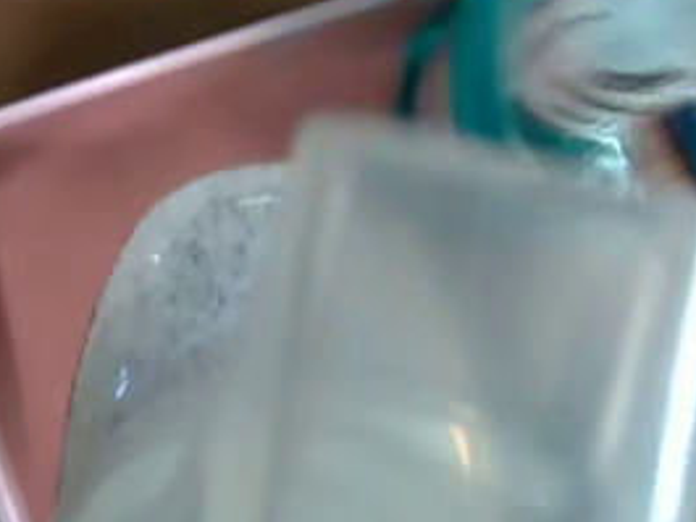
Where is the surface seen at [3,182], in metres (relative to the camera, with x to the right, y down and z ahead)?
(-0.127, -0.029, 0.309)

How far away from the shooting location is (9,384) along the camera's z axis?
1.004ft

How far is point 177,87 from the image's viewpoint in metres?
0.265

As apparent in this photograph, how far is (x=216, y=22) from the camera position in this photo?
32.5cm

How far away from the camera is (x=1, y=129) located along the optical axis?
9.45 inches

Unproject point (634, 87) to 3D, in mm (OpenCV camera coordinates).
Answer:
(52, -32, 162)

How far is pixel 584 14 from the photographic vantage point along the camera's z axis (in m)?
0.157

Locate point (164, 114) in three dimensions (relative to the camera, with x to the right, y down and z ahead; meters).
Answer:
(-0.064, -0.051, 0.294)

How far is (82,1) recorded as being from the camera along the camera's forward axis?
319 mm

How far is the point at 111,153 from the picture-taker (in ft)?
1.037

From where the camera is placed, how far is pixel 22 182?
0.312m

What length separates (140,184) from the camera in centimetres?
31.8
